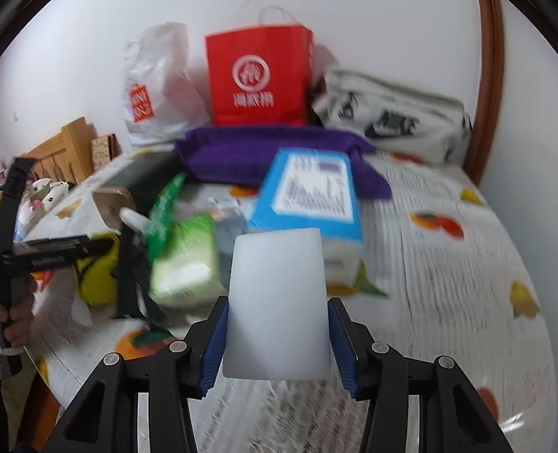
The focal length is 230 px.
how far away is the surface at column 206, row 145 from the camera in this shot
Use a full sentence. -> The camera sees the surface at column 206, row 145 at a depth of 472 millimetres.
How far does the bed near column 463, row 288 sit from the surface at column 351, row 54? Use a full sentence. -> As the crow flies, the surface at column 351, row 54 to the bed near column 463, row 288 is 575 millimetres.
Check: the surface at column 408, row 368 nearer than 40 millimetres to camera? Write 1 for yes and 0 for no. -> 0
